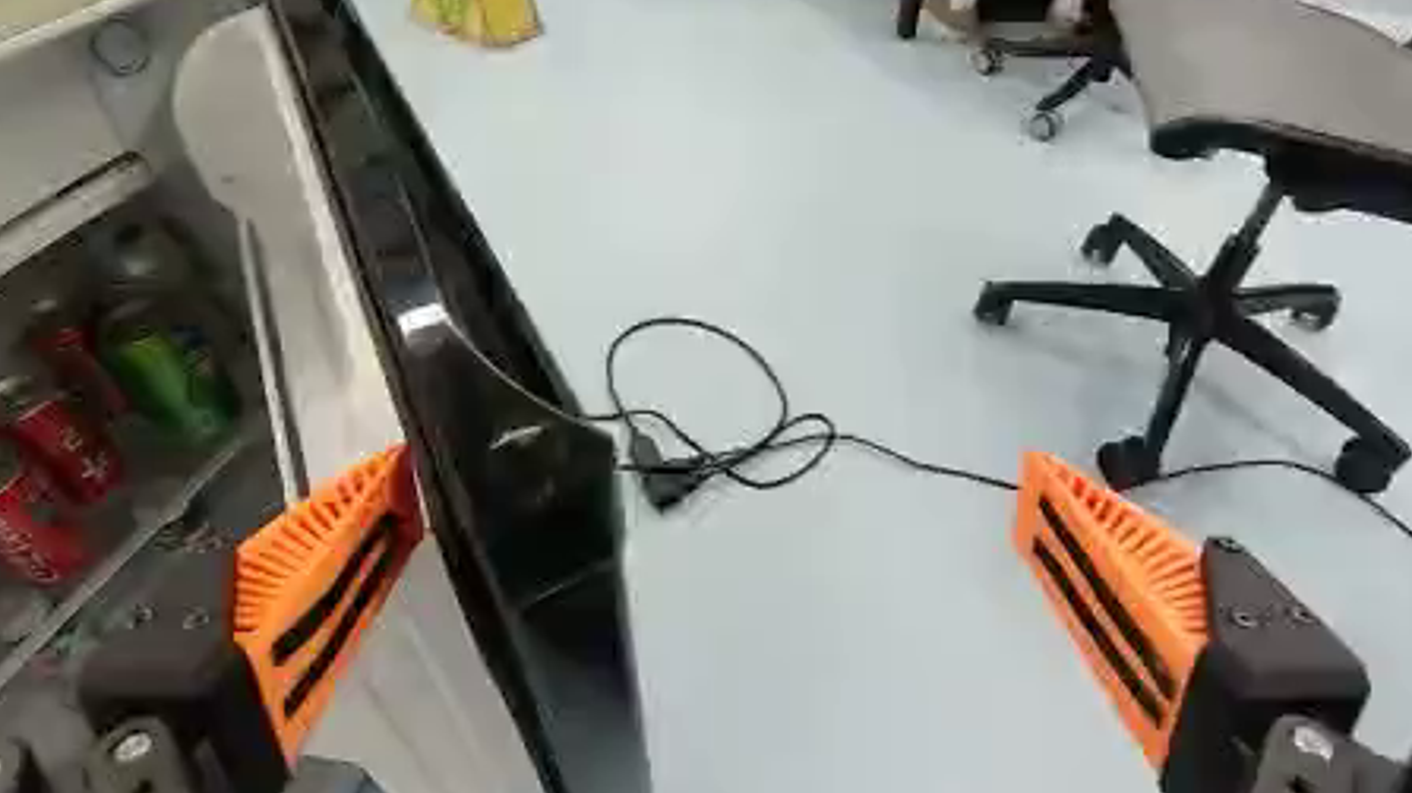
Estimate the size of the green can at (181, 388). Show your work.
Real size ≈ 13.0 cm
Edge pixels: (122, 304), (216, 439)
Apparent size = √((216 - 122)² + (439 - 304)²) = 165 px
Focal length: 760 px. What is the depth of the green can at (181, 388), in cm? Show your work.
Distance = focal length × real size / apparent size = 760 × 13.0 / 165 = 59.9 cm
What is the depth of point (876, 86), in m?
2.097
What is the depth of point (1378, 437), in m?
1.089
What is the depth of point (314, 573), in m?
0.134
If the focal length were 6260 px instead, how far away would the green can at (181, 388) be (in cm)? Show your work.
Distance = focal length × real size / apparent size = 6260 × 13.0 / 165 = 493.2 cm
